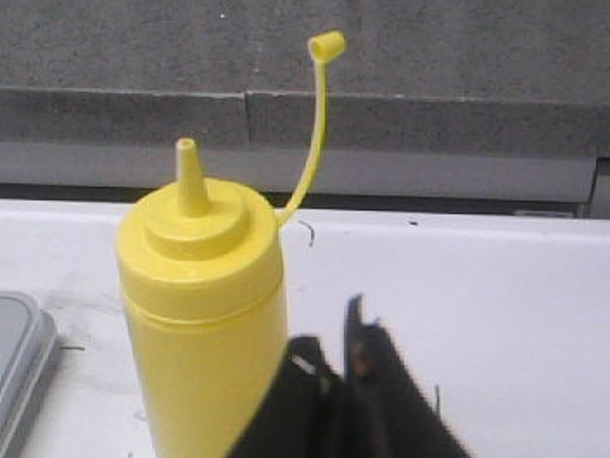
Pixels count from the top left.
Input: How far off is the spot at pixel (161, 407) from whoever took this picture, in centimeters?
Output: Approx. 34.2 cm
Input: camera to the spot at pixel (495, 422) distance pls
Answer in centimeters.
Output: Approx. 44.4 cm
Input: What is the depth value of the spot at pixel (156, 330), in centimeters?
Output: Approx. 31.0 cm
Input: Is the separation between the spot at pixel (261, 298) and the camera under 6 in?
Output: No
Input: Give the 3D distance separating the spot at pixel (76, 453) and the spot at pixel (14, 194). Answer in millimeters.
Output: Approx. 236 mm
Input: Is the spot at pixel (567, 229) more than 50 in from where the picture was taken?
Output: No
